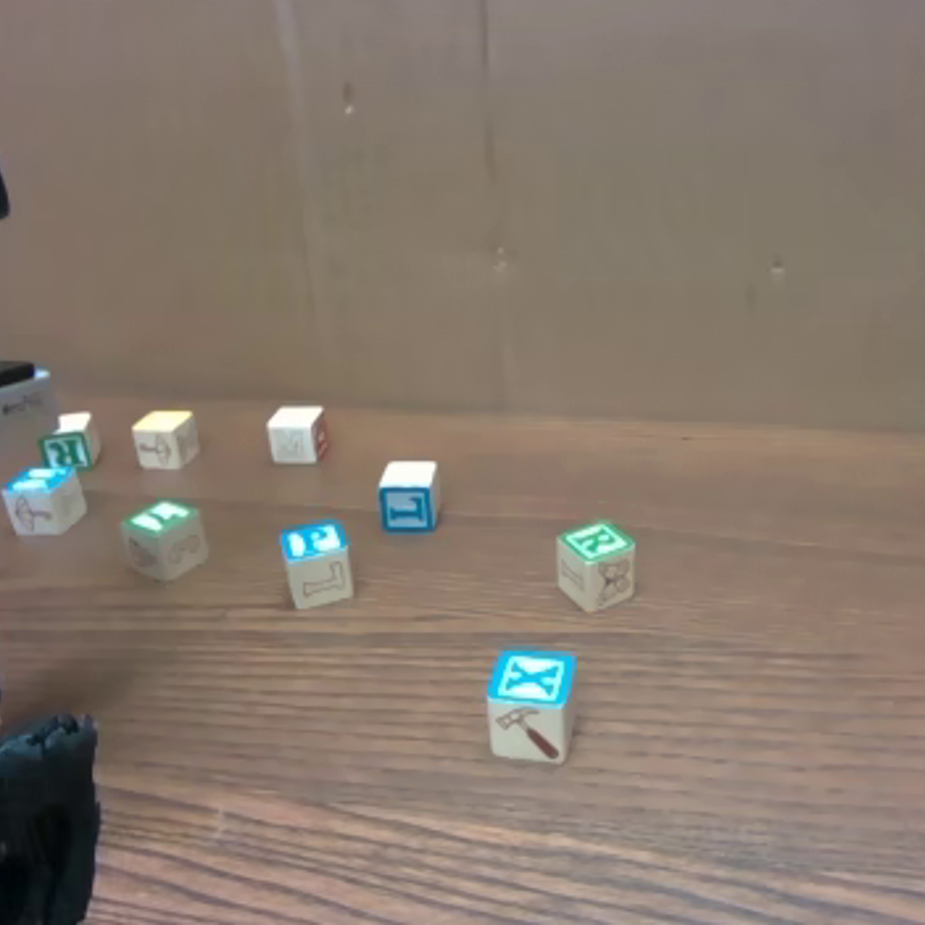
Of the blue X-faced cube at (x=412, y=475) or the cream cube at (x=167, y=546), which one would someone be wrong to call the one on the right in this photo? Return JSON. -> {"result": "the cream cube"}
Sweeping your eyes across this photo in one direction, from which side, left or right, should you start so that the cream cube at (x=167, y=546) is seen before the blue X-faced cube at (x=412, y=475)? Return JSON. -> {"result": "left"}
